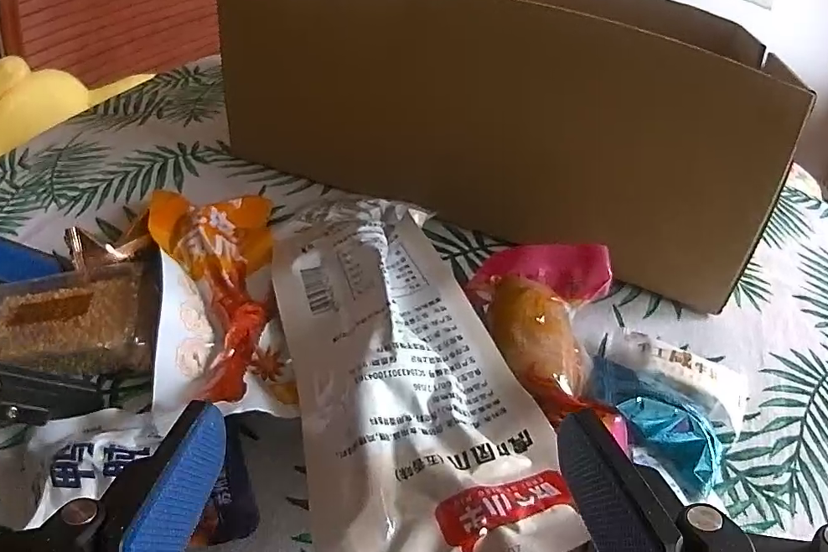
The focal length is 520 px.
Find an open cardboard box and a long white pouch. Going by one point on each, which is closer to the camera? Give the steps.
Open cardboard box: pixel (489, 117), depth ≈ 22.1 cm
Long white pouch: pixel (413, 410), depth ≈ 14.2 cm
Compare the depths: 14.2 < 22.1
Answer: long white pouch
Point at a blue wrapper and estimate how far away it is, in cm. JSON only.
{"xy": [665, 428], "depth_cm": 15.0}
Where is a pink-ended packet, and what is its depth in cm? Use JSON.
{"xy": [531, 319], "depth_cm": 17.0}
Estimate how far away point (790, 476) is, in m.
0.15
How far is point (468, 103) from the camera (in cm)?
22.2
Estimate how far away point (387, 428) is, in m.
0.14
